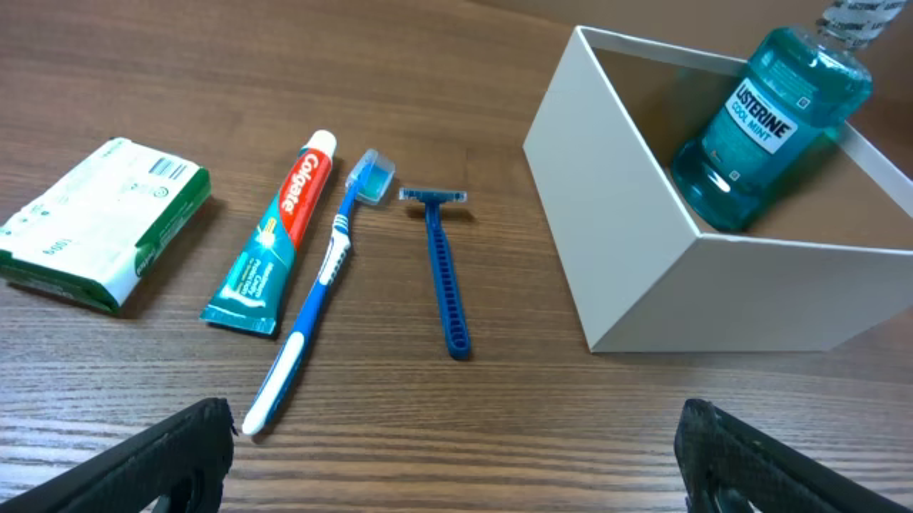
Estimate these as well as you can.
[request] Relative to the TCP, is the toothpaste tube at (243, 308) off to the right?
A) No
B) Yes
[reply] A) No
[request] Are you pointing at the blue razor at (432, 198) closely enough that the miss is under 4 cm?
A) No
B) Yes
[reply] B) Yes
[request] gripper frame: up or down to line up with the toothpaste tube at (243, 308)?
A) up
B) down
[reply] B) down
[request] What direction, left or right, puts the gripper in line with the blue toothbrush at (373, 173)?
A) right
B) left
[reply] B) left
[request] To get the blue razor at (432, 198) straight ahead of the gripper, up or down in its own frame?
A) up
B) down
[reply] B) down
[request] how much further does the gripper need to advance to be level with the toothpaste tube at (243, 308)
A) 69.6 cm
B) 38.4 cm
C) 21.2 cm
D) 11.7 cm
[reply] D) 11.7 cm
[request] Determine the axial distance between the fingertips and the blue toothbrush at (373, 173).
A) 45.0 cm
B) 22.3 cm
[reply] B) 22.3 cm
